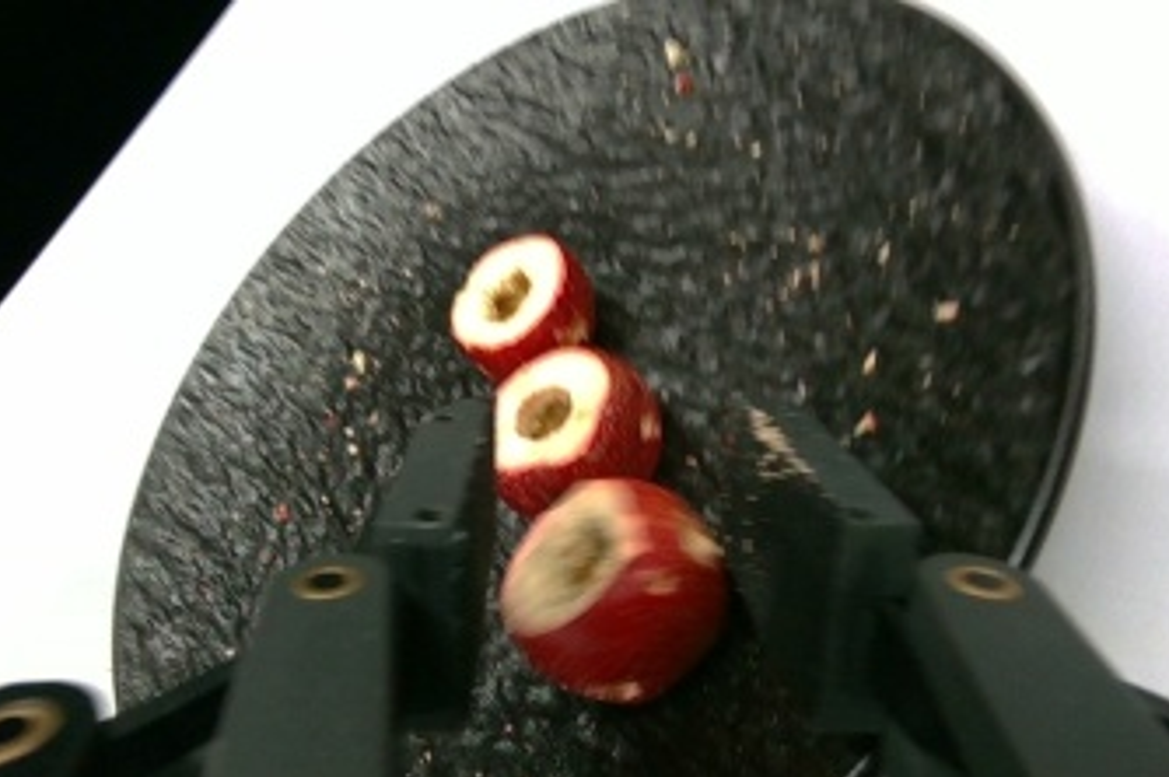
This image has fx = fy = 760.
[request] Which way does the plate at (x=785, y=159) travel if it's shoved inward, toward the photo's middle, left or right?
[reply] Left
[request] In a vertically flipped version of this photo, is the plate at (x=785, y=159) on the left or right?
[reply] Right
